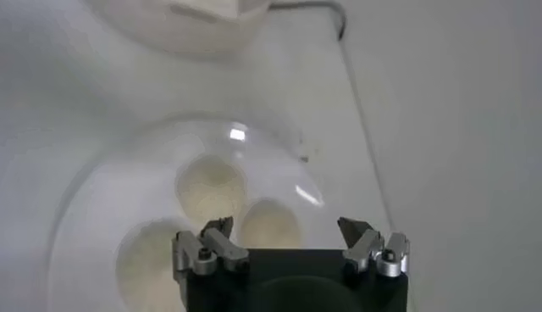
The point at 281,206 to the point at 163,233, how far? Answer in mm. Around 148 mm, point to point.
Does the point at 329,72 lie beyond 200 mm of the camera? Yes
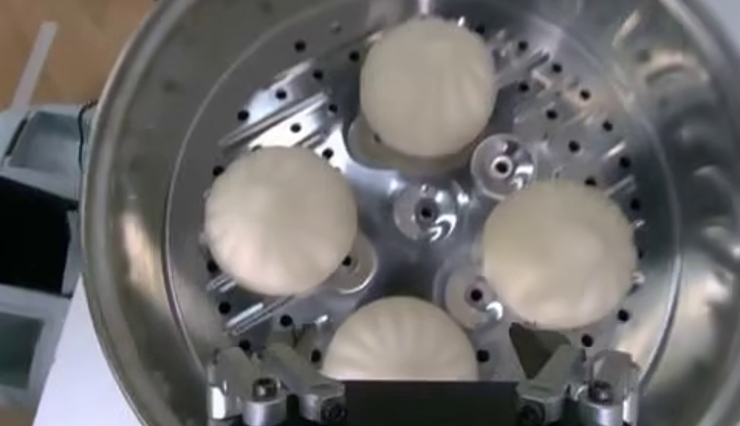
The point at 31,34 to the point at 363,268, how far? Answer in mm. Around 1437 mm, point to point.
Does the point at 363,268 lie beyond 100 mm of the camera? Yes
